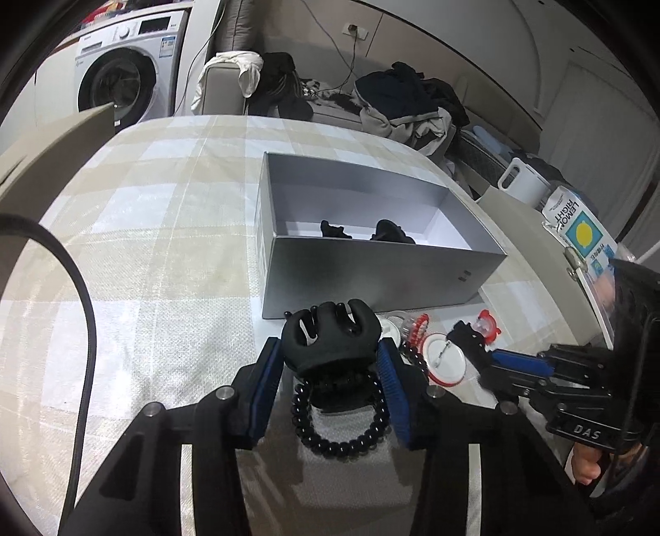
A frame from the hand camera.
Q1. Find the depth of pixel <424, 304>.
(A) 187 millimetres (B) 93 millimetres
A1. (A)

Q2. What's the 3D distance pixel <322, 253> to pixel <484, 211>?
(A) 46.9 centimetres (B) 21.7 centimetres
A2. (A)

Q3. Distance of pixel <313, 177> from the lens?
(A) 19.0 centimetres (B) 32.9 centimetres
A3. (A)

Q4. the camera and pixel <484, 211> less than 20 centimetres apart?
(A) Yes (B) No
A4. (B)

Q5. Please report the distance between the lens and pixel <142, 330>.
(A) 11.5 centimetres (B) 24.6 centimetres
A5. (A)

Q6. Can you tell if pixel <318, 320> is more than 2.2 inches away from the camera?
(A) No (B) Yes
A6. (B)

